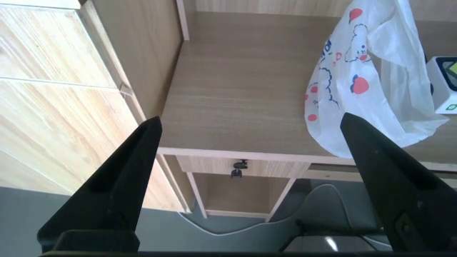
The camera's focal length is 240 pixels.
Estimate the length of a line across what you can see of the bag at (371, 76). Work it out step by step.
Actual span ≈ 25.1 cm
Endpoints: (304, 104), (424, 55)
Apparent span = sqrt((424 - 304)^2 + (104 - 55)^2) = 130 px
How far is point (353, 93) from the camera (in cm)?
37.8
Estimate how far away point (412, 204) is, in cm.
8.0
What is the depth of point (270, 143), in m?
0.460
